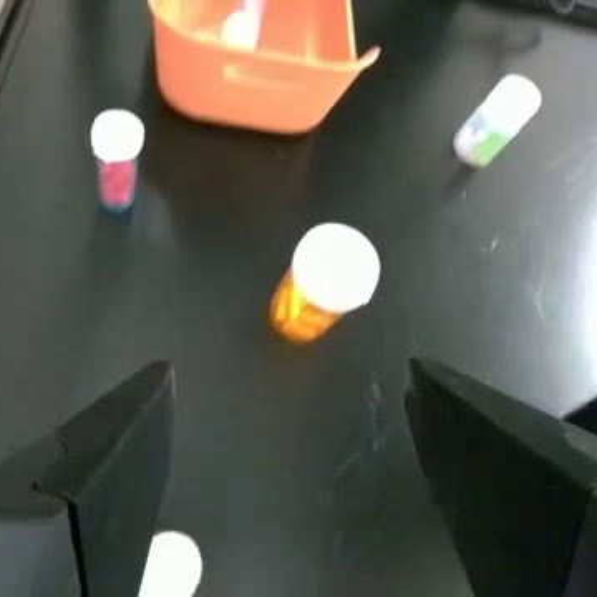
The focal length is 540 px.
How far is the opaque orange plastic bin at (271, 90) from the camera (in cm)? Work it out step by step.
Real span ≈ 13.0 cm
Edges: (158, 67), (367, 67)
Apparent span = 367 − 158 = 209 px
Distance from the camera = focal length × real span / apparent span = 540 × 13.0 / 209 = 33.6 cm
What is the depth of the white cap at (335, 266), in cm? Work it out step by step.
Real span ≈ 4.5 cm
Edges: (296, 247), (375, 287)
Apparent span = √((375 − 296)² + (287 − 247)²) = 89 px
Distance from the camera = focal length × real span / apparent span = 540 × 4.5 / 89 = 27.3 cm
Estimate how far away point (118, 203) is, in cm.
32.8
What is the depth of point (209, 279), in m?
0.33
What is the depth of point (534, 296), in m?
0.38
